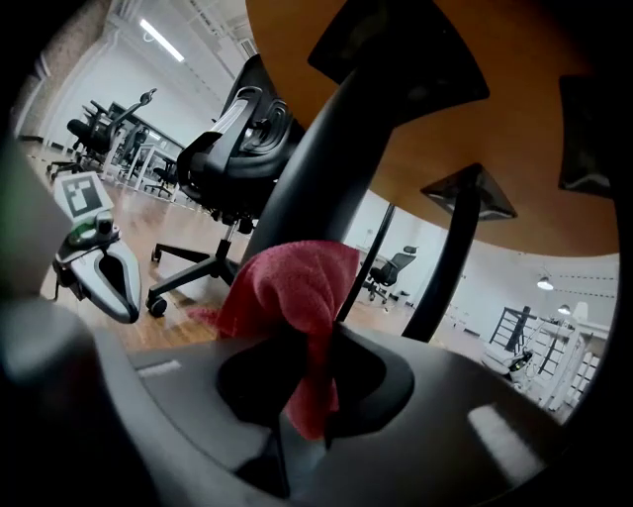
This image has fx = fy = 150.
- Which of these two is further from the camera: the spot at pixel x=440, y=148, the spot at pixel x=300, y=294?
= spot at pixel x=440, y=148
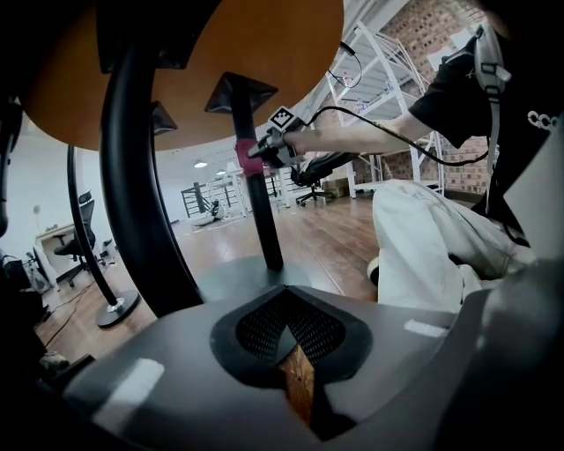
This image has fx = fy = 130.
- Which of these two is further from the camera: the spot at pixel x=374, y=214, the spot at pixel x=305, y=273?
= spot at pixel x=305, y=273
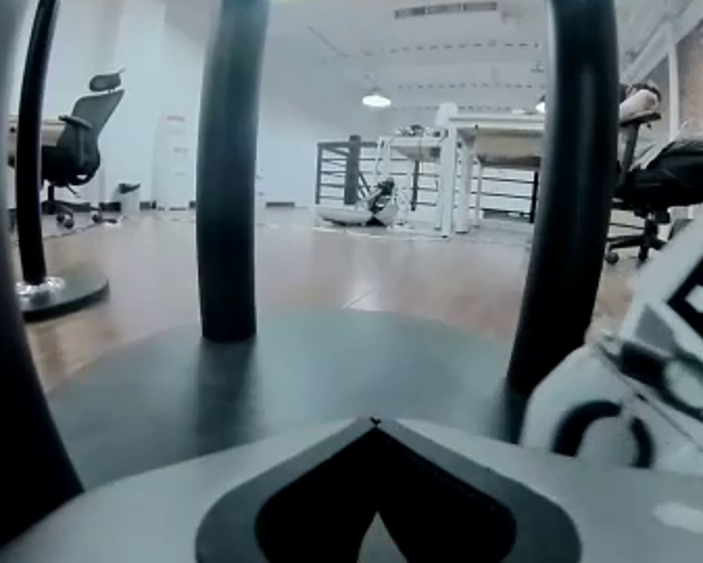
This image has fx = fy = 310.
- Which of these two is further from the camera: the spot at pixel x=585, y=128, the spot at pixel x=641, y=388?
= spot at pixel x=585, y=128
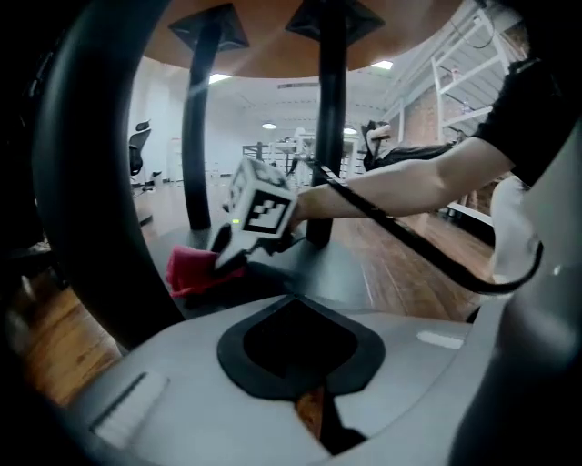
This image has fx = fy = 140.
- Which of these two is further from the camera: the spot at pixel x=393, y=301, the spot at pixel x=256, y=102?
= spot at pixel x=256, y=102
